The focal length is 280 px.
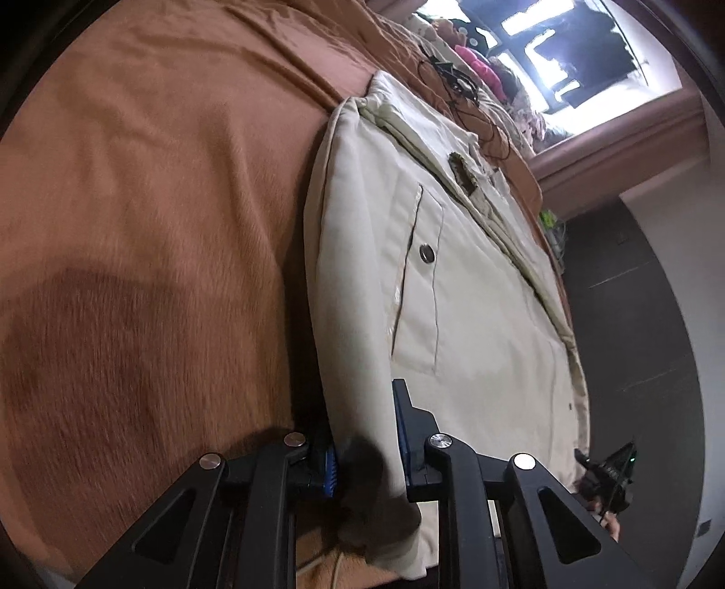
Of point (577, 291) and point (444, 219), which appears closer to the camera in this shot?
point (444, 219)

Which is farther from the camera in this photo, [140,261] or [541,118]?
[541,118]

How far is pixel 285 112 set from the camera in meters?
0.158

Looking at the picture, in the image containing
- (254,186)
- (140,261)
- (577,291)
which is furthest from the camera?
(577,291)

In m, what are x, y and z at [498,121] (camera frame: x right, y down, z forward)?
(0.525, -0.753, 0.796)

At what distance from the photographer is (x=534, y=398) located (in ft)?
0.755

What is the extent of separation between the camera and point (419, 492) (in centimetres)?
6.4

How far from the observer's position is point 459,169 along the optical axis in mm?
347

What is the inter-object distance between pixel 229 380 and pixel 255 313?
0.094 ft

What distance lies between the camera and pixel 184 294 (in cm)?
8.5

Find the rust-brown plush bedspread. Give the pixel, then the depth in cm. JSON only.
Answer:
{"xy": [159, 204], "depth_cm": 8.4}

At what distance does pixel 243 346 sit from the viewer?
0.314ft

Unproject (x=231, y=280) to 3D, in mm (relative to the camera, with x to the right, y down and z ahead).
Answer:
(-52, -13, 100)

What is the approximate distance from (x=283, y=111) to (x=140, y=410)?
0.201m

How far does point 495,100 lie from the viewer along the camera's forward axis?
1124 mm

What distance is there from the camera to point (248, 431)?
0.281ft

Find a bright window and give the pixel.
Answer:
(538, 15)

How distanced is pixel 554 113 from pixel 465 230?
271.4cm

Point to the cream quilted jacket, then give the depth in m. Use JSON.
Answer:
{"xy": [462, 290], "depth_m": 0.199}

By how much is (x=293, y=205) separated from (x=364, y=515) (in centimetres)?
14.5

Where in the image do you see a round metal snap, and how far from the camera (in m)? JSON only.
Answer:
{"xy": [426, 253], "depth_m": 0.187}
